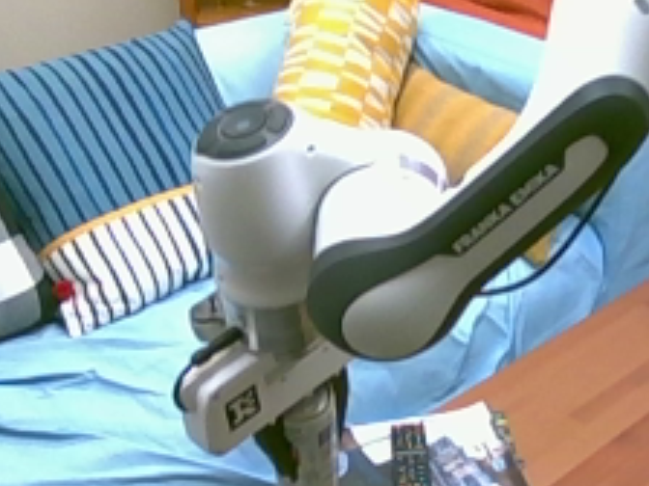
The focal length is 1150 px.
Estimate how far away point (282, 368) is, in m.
0.910
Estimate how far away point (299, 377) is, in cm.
92.8
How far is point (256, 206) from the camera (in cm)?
77.1
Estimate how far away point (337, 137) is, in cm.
78.8
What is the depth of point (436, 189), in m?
0.802
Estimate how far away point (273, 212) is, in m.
0.778
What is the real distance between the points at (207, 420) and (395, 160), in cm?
24.6
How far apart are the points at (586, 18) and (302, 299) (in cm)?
29.2
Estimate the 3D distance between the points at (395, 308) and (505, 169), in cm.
11.4
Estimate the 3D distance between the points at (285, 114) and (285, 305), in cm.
13.9
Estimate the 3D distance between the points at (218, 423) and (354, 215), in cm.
22.0
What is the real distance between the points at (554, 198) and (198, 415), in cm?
33.3
